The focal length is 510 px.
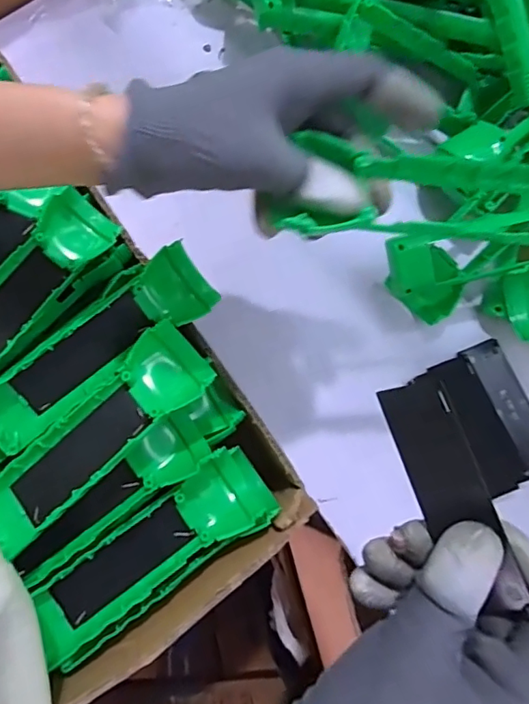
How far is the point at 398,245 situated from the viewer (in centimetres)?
34.9

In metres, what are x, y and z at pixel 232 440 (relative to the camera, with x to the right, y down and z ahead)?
(-0.024, 0.058, 0.365)

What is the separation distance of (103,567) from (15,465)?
0.089 meters

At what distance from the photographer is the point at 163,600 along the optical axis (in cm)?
36.0

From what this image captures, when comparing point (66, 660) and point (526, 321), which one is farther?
point (526, 321)

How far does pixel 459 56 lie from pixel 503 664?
14.44 inches

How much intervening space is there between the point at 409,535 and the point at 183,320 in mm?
174

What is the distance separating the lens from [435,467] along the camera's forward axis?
23.9cm

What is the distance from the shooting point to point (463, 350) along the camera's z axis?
398 millimetres

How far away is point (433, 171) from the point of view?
255 mm

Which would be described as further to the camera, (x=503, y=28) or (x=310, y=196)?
(x=503, y=28)

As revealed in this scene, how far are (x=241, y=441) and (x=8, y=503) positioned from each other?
153 mm

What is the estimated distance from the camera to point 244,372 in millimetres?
383

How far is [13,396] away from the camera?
12.29 inches

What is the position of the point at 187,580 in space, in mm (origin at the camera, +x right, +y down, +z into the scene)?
(-54, 148, 364)

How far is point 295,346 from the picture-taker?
0.388 metres

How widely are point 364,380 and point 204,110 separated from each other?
0.247 metres

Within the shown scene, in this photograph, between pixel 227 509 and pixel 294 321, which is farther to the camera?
pixel 294 321

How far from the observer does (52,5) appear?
0.392 m

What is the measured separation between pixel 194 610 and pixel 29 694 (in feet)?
0.321

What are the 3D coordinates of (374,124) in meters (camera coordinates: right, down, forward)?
(0.053, -0.113, 0.242)
